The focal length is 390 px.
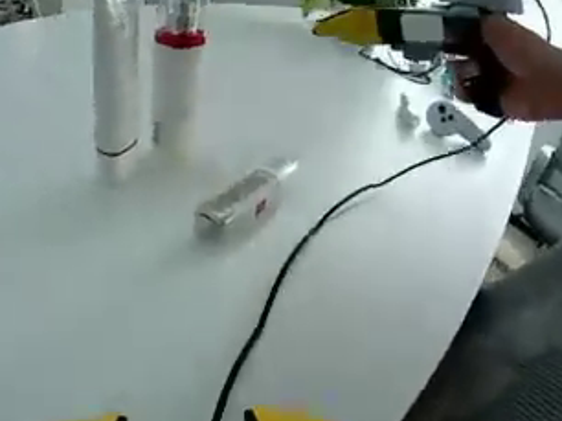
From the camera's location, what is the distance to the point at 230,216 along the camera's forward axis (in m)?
0.289

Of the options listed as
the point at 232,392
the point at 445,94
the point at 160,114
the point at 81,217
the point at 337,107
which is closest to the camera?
the point at 232,392

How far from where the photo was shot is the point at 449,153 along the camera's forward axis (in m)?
0.586

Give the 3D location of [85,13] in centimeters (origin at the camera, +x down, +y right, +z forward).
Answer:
(-58.5, -52.1, 91.3)

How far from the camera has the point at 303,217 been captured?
1.141 feet

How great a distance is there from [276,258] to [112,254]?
123mm

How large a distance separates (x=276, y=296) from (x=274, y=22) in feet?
3.589

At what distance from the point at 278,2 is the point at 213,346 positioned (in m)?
2.953

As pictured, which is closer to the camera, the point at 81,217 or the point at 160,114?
the point at 81,217

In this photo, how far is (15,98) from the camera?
1.383ft

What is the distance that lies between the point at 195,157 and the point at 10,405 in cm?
28.9

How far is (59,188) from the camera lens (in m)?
0.300

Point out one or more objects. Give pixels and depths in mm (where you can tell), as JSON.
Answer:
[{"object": "small clear bottle", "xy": [245, 197]}, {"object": "black cable", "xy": [281, 278]}, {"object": "tall matte white tube", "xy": [116, 76], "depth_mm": 265}, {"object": "slim white pump bottle", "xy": [177, 94], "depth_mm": 326}]

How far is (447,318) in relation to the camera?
0.295 m

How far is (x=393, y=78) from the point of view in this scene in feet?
2.956

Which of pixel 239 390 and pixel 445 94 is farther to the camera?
pixel 445 94

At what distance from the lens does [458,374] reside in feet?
0.829

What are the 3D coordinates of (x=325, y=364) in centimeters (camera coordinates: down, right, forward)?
(9.6, 3.2, 23.4)
